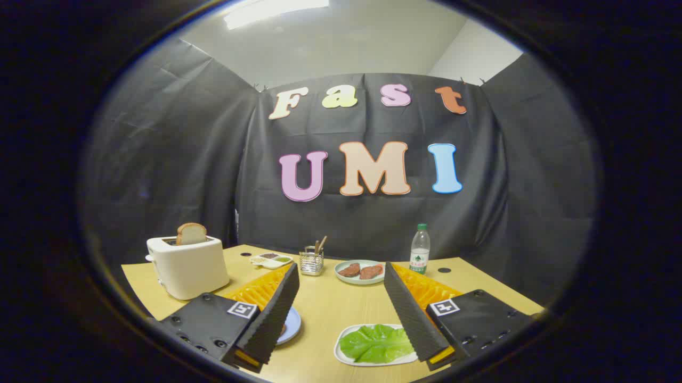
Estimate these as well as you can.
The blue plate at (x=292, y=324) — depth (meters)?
The blue plate at (x=292, y=324) sits about 0.270 meters away.
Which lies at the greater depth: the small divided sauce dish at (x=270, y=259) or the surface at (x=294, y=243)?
The surface at (x=294, y=243), by depth.
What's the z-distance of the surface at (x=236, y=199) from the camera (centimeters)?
104.8 centimeters or so.
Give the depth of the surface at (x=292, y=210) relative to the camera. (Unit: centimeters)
The depth is 103.6 centimeters.
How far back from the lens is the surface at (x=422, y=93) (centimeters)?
The camera is 91.6 centimeters from the surface at (x=422, y=93).
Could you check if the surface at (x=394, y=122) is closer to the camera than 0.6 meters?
No.
